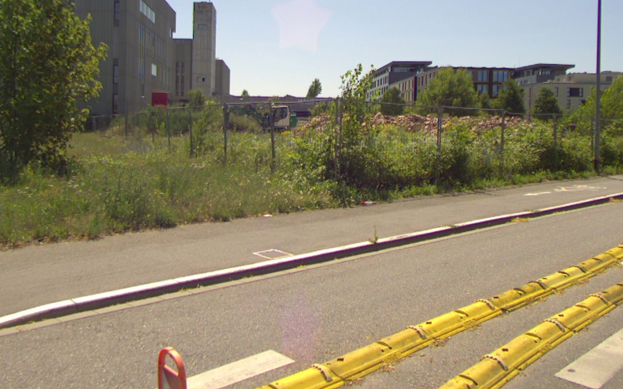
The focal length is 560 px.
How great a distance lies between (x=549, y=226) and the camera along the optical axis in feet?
31.2

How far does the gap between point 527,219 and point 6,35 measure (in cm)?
1130

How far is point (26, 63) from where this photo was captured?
469 inches

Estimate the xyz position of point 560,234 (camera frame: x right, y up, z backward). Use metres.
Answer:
(3.66, -0.54, -8.78)

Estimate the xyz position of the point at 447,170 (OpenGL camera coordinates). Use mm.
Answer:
(3261, 600, -13981)

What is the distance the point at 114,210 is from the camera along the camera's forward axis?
7676 millimetres

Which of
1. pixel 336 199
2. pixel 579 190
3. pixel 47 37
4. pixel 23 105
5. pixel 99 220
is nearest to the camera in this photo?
pixel 99 220

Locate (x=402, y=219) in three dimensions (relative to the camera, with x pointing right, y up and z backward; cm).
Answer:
(142, -37, -917)

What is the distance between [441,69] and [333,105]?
59931 mm

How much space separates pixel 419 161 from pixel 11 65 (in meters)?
10.0

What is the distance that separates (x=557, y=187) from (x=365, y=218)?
8.10 meters

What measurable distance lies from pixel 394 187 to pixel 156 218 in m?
6.09

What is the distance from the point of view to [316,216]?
9.08 meters

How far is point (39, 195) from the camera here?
8227 millimetres

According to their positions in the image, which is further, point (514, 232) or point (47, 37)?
point (47, 37)

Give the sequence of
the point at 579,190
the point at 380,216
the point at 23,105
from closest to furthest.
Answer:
the point at 380,216, the point at 23,105, the point at 579,190

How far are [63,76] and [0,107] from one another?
1.63 meters

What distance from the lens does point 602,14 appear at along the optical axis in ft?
63.9

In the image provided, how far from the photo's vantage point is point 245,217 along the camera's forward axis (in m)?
8.76

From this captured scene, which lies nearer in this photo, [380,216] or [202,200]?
[202,200]

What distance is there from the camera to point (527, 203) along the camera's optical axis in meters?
11.7

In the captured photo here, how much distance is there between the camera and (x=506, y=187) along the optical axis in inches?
567

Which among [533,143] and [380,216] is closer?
[380,216]
